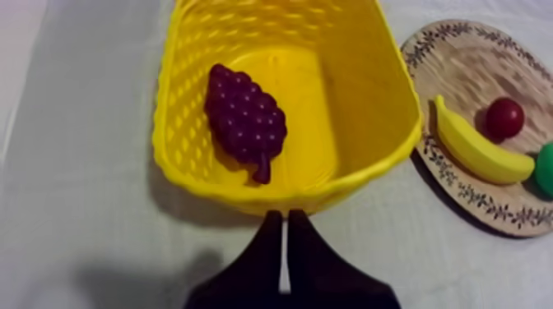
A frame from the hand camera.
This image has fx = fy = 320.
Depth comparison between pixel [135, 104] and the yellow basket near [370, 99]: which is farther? Pixel [135, 104], it's more distant.
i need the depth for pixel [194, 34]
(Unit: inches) Roughly 12.0 inches from the viewpoint.
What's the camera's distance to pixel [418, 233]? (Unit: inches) Estimated at 11.4 inches.
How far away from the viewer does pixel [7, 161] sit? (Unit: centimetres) Maybe 32.4 centimetres.
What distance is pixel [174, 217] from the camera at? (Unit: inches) Its depth is about 11.7 inches.
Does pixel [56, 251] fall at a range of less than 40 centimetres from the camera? Yes
